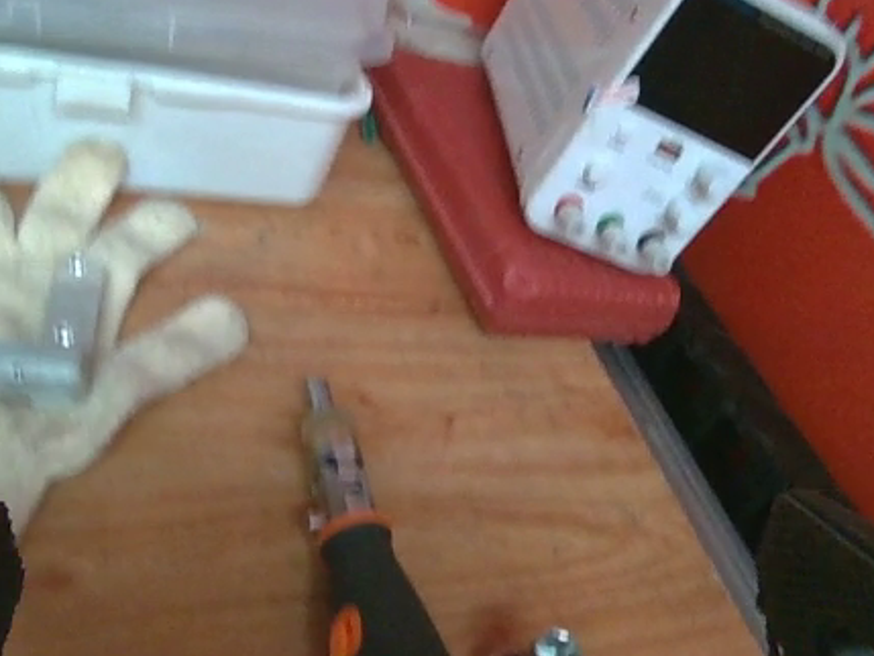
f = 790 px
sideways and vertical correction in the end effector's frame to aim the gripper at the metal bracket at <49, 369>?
12.0 cm left, 8.8 cm down.
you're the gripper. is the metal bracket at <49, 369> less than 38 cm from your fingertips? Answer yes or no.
Yes.
